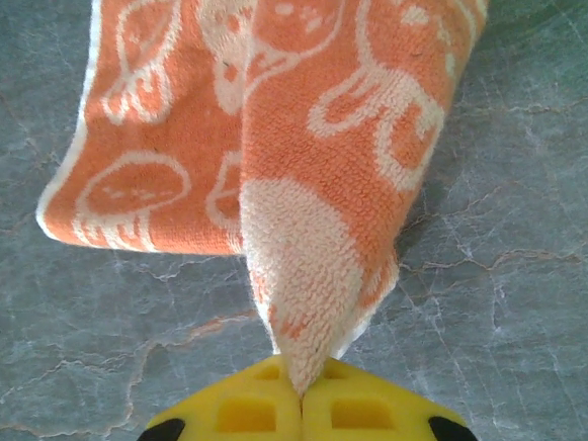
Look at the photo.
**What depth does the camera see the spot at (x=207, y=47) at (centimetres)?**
Approx. 16.9 centimetres

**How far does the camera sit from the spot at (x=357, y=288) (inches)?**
Approx. 3.4 inches

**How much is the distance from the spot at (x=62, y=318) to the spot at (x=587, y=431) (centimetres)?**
Approx. 23.7 centimetres

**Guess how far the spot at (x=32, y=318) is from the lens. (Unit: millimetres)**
Approx. 209 millimetres

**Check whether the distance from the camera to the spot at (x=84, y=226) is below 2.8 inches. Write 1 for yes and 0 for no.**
0

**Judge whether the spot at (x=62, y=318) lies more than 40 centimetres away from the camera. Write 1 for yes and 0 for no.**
0

